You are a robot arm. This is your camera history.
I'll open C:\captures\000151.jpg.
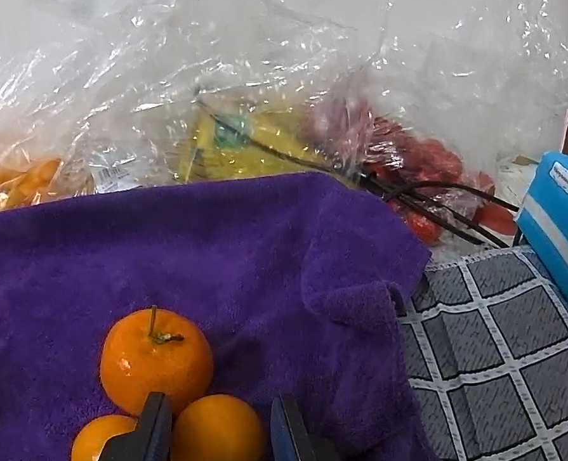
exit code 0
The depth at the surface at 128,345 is 0.124 m.
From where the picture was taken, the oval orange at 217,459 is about 0.096 m away.
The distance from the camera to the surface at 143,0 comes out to 0.274 m.
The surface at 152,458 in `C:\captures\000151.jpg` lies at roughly 0.074 m from the camera.
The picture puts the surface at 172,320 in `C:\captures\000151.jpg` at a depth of 0.133 m.
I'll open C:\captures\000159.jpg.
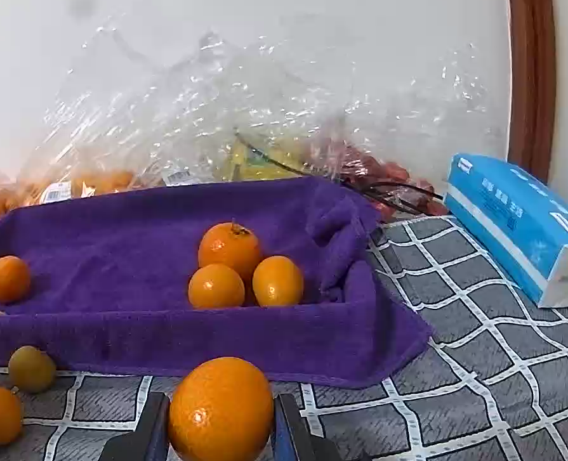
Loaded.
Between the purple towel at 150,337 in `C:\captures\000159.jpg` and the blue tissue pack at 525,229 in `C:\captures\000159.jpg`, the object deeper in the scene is the blue tissue pack.
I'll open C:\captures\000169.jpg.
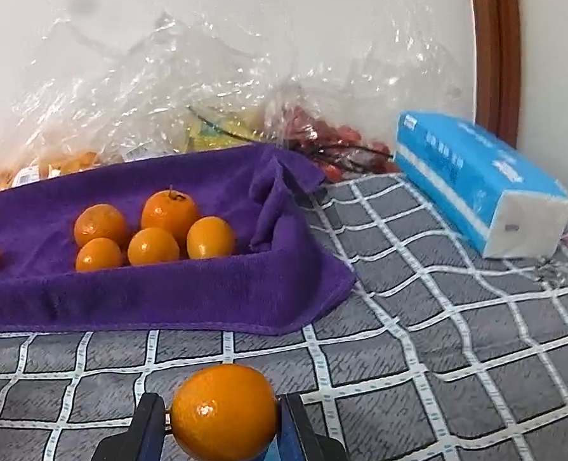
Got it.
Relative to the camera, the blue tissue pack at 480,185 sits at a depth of 0.247 m.
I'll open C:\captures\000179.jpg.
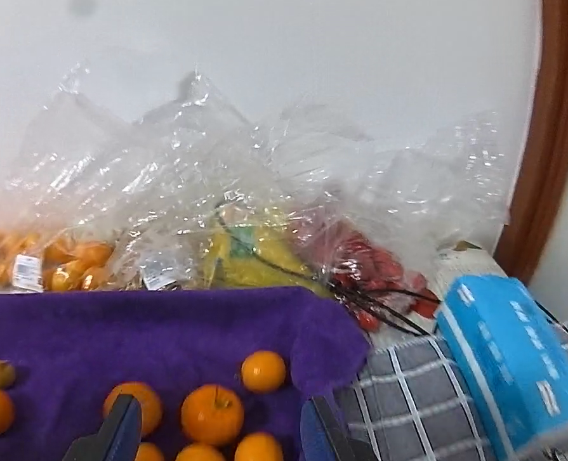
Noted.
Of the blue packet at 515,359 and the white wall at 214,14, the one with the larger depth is the white wall.
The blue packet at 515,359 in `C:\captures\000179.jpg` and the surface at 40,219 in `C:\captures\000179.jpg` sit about 0.471 m from each other.
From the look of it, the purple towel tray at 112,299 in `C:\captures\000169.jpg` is 0.201 m from the camera.
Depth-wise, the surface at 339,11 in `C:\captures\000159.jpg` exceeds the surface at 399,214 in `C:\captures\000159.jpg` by 0.093 m.
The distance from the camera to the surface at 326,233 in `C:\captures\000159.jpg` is 0.286 m.
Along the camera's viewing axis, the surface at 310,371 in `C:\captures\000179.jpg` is 0.270 m out.
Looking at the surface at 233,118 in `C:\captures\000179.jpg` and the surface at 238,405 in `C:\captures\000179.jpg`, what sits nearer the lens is the surface at 238,405 in `C:\captures\000179.jpg`.
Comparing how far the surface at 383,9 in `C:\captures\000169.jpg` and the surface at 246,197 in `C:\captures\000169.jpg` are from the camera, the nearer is the surface at 246,197 in `C:\captures\000169.jpg`.
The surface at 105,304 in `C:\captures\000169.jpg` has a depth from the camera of 0.202 m.
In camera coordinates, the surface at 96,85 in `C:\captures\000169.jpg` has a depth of 0.429 m.
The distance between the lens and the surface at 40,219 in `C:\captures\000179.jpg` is 0.370 m.
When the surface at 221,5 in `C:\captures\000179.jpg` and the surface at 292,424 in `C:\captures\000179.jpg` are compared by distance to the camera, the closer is the surface at 292,424 in `C:\captures\000179.jpg`.
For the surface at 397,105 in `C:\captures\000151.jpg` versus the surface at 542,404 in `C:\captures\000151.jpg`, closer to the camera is the surface at 542,404 in `C:\captures\000151.jpg`.
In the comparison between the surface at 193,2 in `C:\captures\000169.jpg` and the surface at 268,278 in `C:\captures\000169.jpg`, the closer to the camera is the surface at 268,278 in `C:\captures\000169.jpg`.
